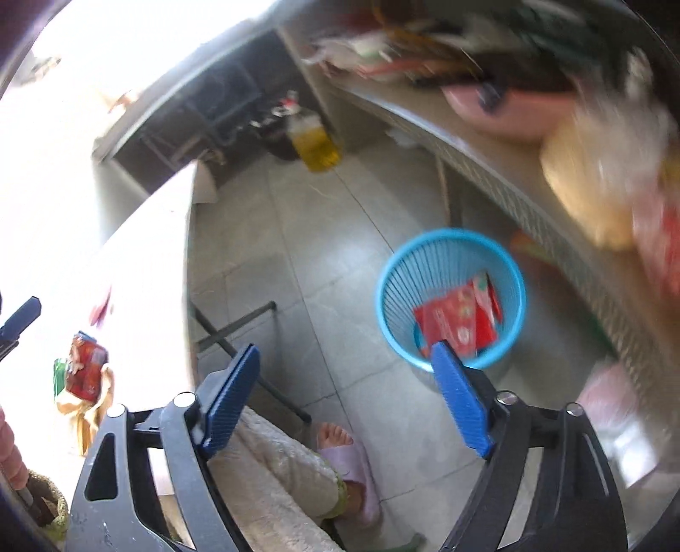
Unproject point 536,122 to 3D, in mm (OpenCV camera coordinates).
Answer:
(257, -215, 233)

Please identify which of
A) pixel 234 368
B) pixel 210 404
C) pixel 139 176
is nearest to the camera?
pixel 210 404

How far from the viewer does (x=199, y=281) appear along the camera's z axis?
1.00 metres

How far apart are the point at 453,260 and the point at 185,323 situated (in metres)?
0.44

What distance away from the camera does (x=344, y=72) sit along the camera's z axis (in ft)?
2.28

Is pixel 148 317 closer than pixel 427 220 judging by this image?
Yes

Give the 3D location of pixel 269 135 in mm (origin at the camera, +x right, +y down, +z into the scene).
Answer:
(-349, -652, 1001)

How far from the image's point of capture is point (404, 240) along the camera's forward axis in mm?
702

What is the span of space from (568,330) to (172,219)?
0.79 metres

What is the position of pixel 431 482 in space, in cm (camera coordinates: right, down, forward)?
(17.0, 41.0, 39.0)

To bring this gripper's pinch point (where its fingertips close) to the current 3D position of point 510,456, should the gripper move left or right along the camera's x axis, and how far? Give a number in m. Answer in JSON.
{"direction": "right", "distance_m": 0.041}

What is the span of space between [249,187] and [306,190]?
41.9 cm

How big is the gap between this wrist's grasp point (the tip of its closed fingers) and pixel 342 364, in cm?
49.5

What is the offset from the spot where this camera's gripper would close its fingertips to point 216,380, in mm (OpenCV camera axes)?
(-47, -2, -51)

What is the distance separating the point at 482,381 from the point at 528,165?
0.34 meters

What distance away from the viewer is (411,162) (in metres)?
0.83

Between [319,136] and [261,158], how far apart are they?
1.863 ft

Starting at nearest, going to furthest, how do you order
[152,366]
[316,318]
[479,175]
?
[152,366] < [479,175] < [316,318]

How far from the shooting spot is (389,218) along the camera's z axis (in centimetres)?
75.9

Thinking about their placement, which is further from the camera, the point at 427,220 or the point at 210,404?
the point at 427,220

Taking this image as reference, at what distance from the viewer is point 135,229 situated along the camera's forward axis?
39.3cm

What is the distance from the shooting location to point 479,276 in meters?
0.45

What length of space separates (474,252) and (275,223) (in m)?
0.74

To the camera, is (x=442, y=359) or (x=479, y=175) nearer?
(x=442, y=359)

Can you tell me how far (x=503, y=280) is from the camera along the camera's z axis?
39.3cm

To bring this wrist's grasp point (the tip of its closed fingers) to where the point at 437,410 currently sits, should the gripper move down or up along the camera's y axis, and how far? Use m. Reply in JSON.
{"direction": "down", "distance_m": 0.230}

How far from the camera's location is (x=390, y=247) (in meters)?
0.71
